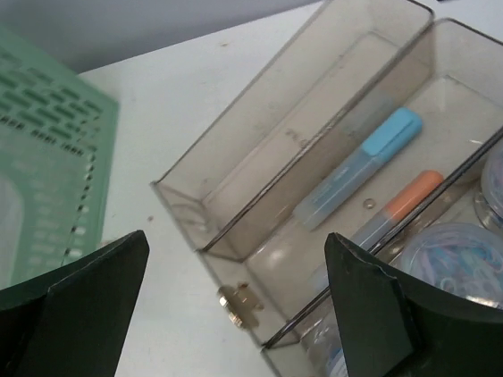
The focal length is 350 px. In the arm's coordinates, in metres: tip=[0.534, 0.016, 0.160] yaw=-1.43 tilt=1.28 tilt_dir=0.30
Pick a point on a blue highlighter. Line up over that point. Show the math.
Blue highlighter: at (404, 123)
Spot straight below the gripper: (328, 281)
Gap right in the image ≈ 0.071 m
Gap up in the image ≈ 0.106 m
Image right, in the arm's axes = (cos(yaw), sin(yaw)) = (cos(-1.43), sin(-1.43)) = (0.140, -0.990)
Image up, in the arm's axes = (-sin(yaw), cos(yaw)) = (0.990, 0.140)
Move = gap right × image right + gap up × image up = 0.071 × (0.140, -0.990) + 0.106 × (0.990, 0.140) = (0.115, -0.055) m
Goal = tip + move = (0.534, 0.016) + (0.115, -0.055) = (0.649, -0.039) m
Length of the move = √(0.115² + (-0.055)²) = 0.127 m
Already lined up (within 0.02 m)? 0.127 ≥ 0.02, so no
